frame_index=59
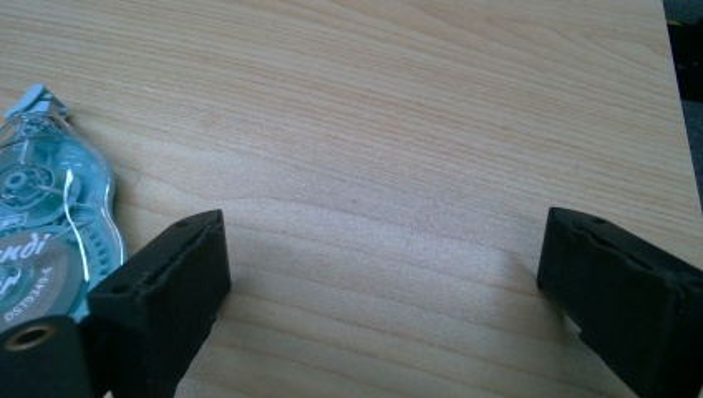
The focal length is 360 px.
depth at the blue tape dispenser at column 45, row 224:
99 mm
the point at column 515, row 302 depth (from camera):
100 mm
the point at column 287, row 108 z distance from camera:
132 mm
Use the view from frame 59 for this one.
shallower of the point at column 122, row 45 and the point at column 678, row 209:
The point at column 678, row 209
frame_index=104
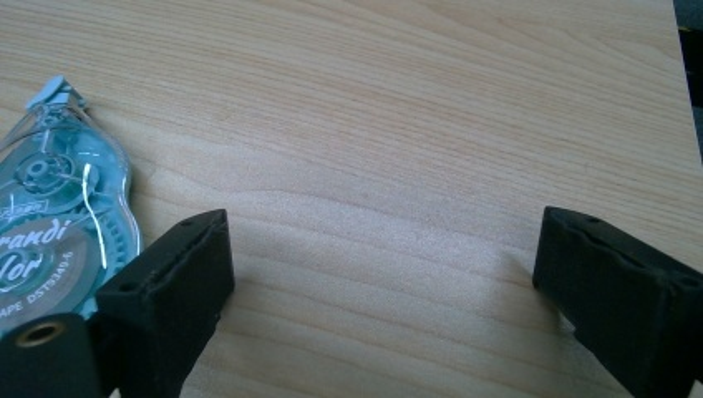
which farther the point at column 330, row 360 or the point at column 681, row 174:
The point at column 681, row 174
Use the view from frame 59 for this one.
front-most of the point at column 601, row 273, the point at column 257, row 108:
The point at column 601, row 273
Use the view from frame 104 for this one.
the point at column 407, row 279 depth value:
104 mm
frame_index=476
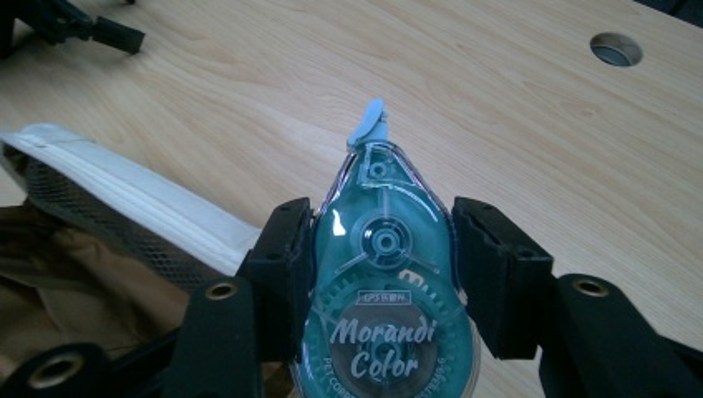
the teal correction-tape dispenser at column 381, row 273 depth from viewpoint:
93 mm
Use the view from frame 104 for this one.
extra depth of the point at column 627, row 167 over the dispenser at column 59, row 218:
27 mm
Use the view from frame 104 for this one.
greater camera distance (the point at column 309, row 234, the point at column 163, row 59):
The point at column 163, row 59
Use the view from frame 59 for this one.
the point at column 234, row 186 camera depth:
117 mm
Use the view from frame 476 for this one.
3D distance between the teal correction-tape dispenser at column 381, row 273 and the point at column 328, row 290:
14 mm
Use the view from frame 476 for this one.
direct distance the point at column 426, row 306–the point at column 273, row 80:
301 mm
